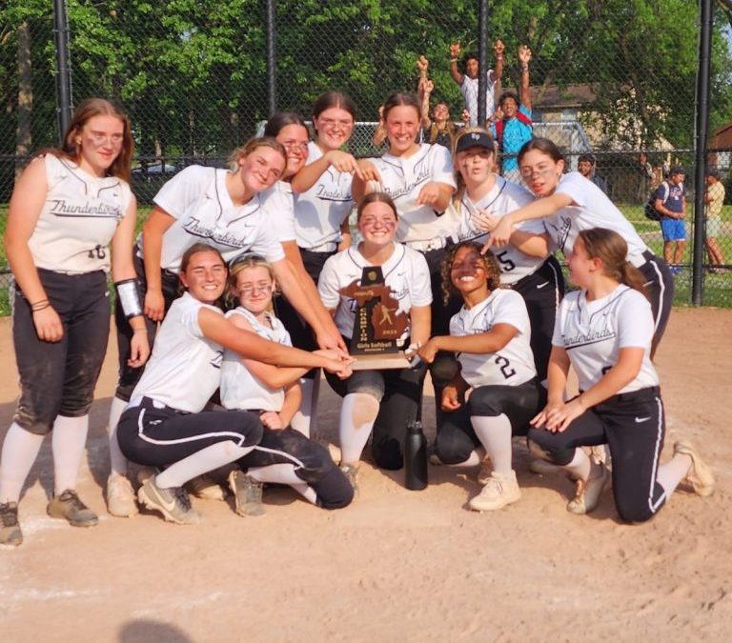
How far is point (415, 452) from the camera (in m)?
4.488
